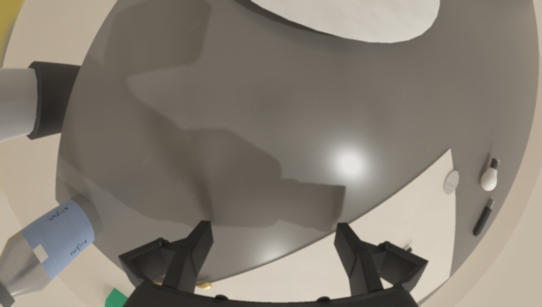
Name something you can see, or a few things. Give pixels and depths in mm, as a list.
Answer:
- bulb (487, 176): 112 mm
- plug (478, 222): 136 mm
- coin (450, 182): 120 mm

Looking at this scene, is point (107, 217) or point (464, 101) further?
point (107, 217)

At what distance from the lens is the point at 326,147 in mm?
117

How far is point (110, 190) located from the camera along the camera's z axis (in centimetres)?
12.5

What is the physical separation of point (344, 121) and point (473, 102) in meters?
0.150

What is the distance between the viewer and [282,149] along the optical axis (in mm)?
117

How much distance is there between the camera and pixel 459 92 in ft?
0.345

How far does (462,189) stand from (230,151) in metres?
0.225

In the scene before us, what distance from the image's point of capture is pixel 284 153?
4.62 inches

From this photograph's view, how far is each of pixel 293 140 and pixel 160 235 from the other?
131 millimetres

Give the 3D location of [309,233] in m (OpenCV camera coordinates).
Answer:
(0.028, 0.059, 0.131)

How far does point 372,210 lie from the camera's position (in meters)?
0.126

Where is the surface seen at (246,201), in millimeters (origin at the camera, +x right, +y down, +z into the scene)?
(-16, 32, 125)

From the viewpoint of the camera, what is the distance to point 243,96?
109mm

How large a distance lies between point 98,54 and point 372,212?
25.1 cm

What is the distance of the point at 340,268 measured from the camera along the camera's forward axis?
13.9 cm
